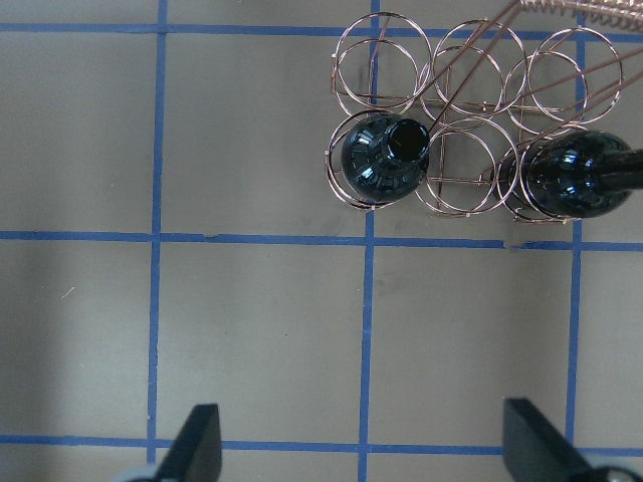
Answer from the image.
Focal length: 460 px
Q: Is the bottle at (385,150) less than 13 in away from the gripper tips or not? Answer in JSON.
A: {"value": true}
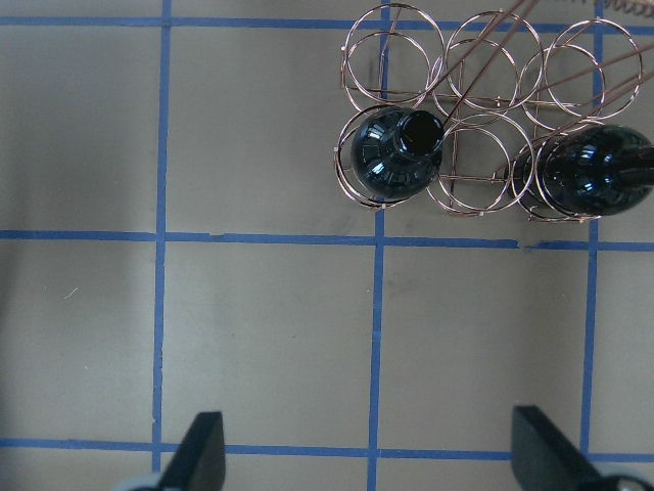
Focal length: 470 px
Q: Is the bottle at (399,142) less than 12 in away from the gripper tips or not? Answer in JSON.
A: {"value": true}
